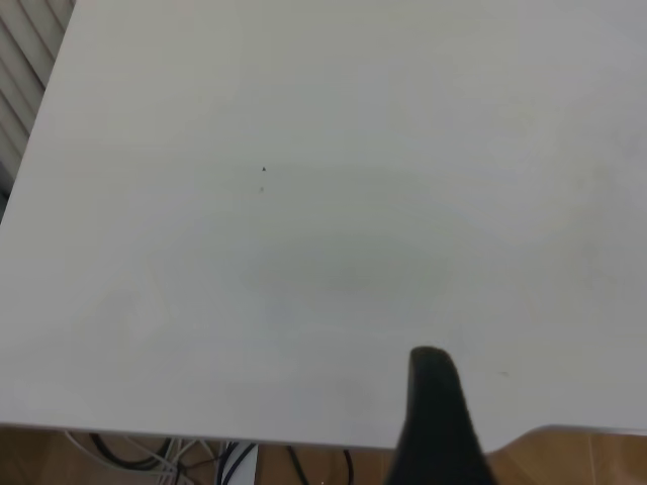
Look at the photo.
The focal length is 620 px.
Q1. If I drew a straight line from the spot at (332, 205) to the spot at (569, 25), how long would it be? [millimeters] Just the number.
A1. 319

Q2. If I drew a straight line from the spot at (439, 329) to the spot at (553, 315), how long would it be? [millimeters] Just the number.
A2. 92

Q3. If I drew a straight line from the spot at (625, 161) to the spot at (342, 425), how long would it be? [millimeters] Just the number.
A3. 347

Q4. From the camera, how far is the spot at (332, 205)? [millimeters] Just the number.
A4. 547

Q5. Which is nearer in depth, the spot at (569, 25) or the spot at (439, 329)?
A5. spot at (439, 329)

